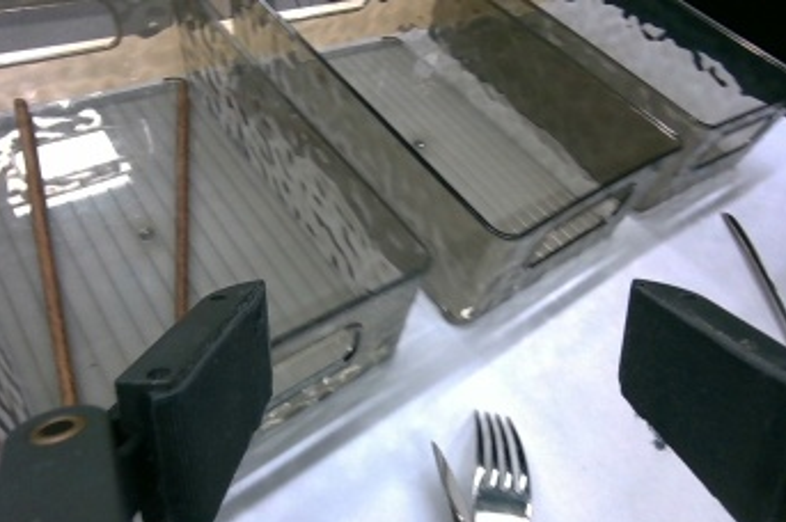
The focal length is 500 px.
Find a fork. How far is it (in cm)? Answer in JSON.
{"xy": [500, 486], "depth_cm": 21.2}
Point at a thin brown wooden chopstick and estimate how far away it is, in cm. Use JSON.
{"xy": [24, 124], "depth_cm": 28.9}
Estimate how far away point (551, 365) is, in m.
0.267
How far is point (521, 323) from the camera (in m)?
0.280
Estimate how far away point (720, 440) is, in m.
0.076
